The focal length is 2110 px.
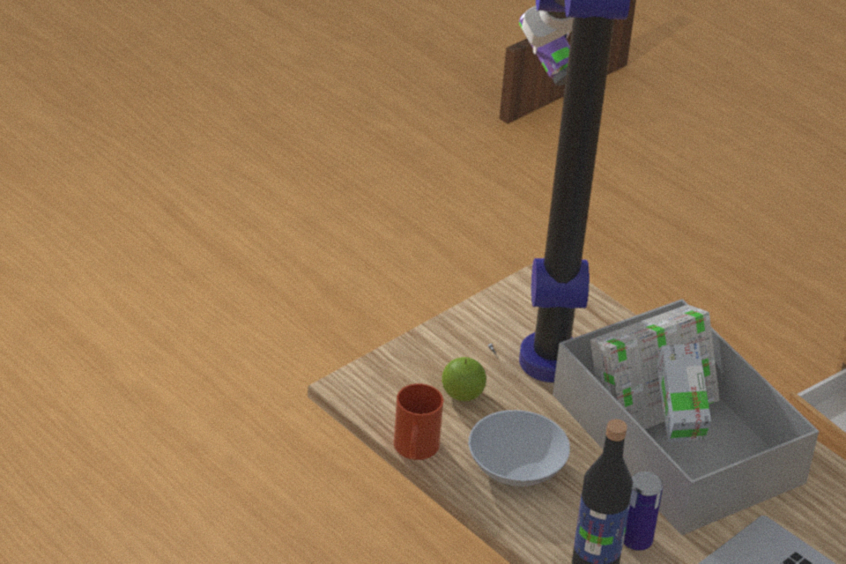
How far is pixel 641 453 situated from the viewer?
3.455m

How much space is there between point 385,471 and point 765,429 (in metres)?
1.343

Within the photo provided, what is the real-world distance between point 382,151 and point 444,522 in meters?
1.391

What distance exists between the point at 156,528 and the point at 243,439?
13.21 inches

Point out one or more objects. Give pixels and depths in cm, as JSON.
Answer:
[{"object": "box", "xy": [683, 392], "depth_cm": 345.0}]

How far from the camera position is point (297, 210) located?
5464 millimetres

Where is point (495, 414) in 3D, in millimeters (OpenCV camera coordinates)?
(122, 223, 3547)

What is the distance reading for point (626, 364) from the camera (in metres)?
3.523

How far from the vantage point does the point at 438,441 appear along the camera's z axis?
11.562 ft

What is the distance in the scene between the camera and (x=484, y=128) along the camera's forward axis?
19.030 feet

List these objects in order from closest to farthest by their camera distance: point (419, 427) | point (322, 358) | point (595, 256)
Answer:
point (419, 427) < point (322, 358) < point (595, 256)

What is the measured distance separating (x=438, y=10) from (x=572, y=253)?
2838mm

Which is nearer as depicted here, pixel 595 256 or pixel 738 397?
pixel 738 397

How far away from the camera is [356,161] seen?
564.5 centimetres

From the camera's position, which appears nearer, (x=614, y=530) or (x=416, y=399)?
(x=614, y=530)

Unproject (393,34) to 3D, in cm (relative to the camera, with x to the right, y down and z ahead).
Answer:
(-8.6, -72.1, 614.2)

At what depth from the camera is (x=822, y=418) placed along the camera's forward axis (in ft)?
14.551

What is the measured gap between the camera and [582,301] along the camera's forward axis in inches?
141.28
